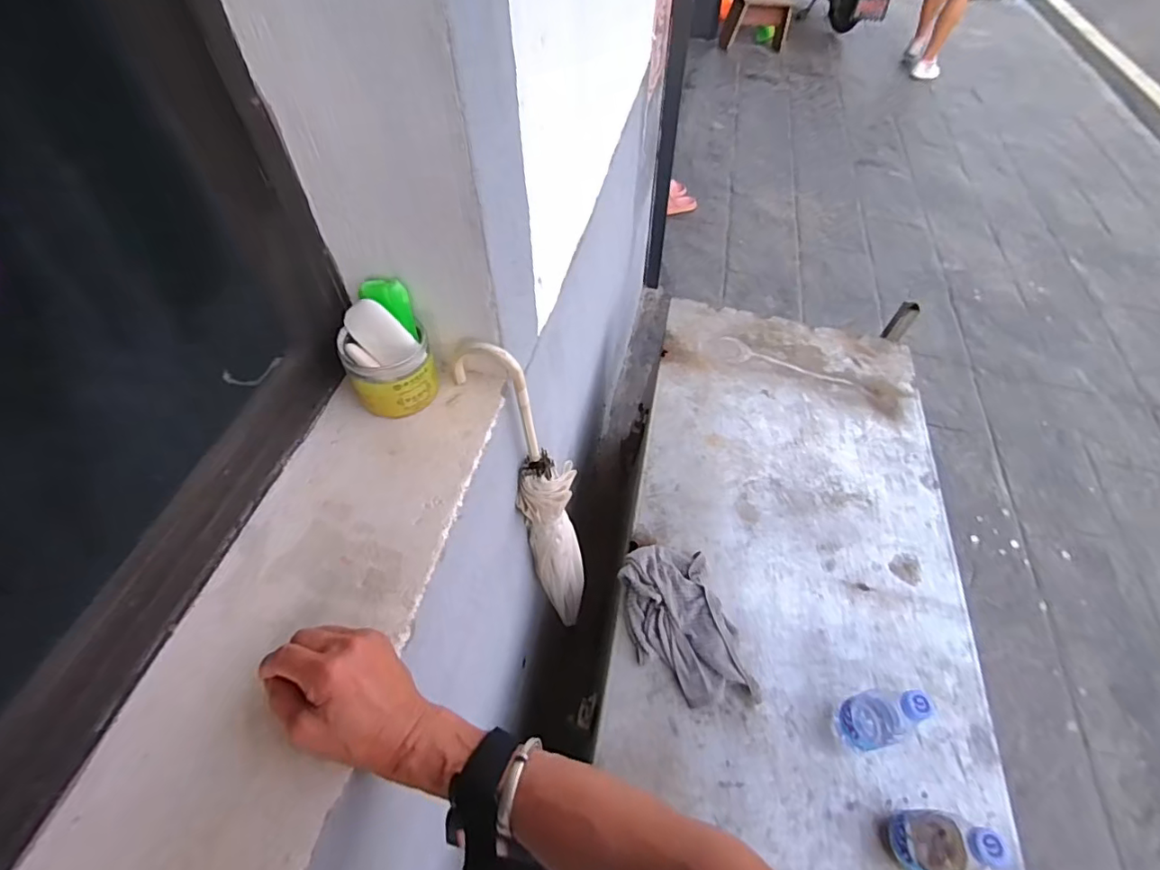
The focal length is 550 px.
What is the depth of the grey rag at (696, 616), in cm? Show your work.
Edges: (647, 544), (709, 705)
Actual size ≈ 26.1 cm
Size in the image = √((709 − 647)² + (705 − 544)²) = 173 px
Depth = focal length × actual size ÷ size in the image = 550 × 26.1 ÷ 173 = 83.0 cm
